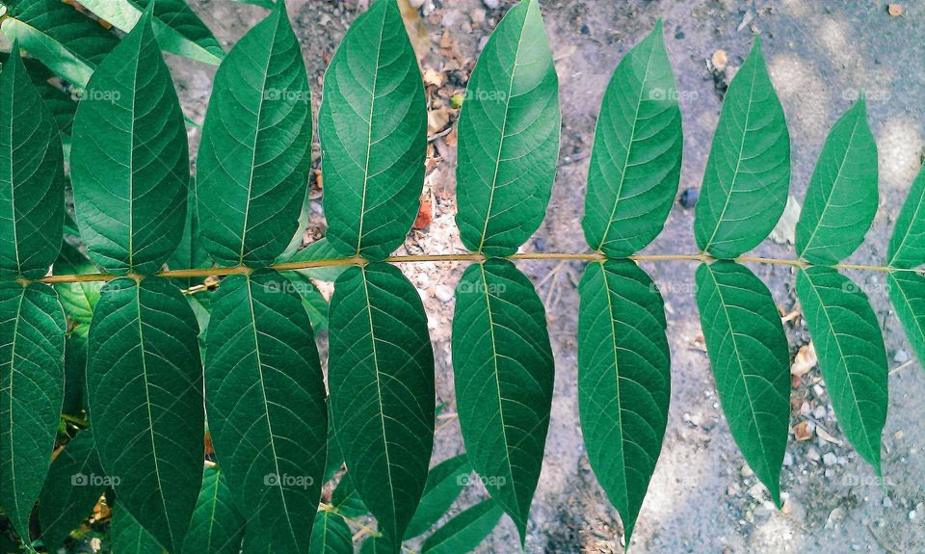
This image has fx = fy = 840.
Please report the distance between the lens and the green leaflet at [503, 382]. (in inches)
It's roughly 12.0 inches from the lens.
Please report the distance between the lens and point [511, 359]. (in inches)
It's roughly 12.0 inches from the lens.
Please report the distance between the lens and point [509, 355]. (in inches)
It's roughly 12.1 inches from the lens.
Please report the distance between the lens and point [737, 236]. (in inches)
It's roughly 13.2 inches from the lens.
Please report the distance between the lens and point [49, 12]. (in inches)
It's roughly 15.0 inches from the lens.
